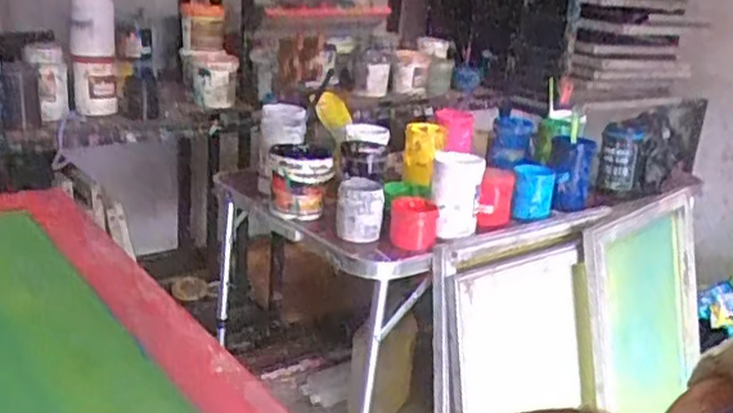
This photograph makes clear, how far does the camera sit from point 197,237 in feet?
5.910

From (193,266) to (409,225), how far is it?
86.7 cm

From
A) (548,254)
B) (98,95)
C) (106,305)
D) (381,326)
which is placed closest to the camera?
(106,305)

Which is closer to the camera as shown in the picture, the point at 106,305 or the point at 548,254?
the point at 106,305

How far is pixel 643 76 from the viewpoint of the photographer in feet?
8.131

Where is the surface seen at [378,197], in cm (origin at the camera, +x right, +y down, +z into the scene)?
(2.3, -1.7, 138.0)

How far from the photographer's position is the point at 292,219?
147.7 cm

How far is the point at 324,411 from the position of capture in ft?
6.747

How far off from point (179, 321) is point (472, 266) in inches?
38.59

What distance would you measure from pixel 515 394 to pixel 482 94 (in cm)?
125.2

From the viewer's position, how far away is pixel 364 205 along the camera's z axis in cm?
136.9

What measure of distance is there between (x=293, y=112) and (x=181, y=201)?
323 millimetres

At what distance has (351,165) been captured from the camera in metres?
1.402

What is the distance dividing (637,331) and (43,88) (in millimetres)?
1418

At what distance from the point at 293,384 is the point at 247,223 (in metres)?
0.681

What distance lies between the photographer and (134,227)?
73.98 inches

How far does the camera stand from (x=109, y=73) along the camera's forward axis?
1.801m

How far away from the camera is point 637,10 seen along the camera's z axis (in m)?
2.359

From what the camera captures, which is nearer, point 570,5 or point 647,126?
point 647,126

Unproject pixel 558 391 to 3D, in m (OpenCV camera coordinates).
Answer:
(0.443, 0.427, 1.715)

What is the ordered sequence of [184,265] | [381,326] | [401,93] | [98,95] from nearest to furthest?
[381,326], [98,95], [184,265], [401,93]

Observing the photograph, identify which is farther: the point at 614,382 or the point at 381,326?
the point at 614,382

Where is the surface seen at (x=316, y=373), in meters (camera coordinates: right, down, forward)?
(-0.139, 0.469, 2.080)
